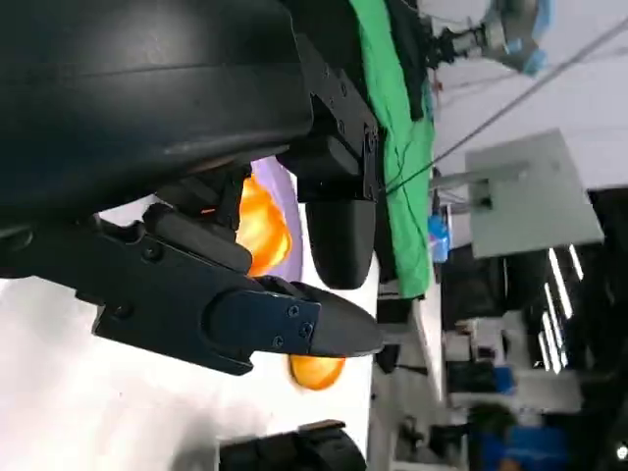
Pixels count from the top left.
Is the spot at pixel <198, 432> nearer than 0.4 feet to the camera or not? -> No.
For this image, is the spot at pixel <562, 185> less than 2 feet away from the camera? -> No.
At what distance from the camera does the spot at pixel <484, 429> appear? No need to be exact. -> 13 feet.
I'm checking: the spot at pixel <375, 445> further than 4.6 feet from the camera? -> Yes.
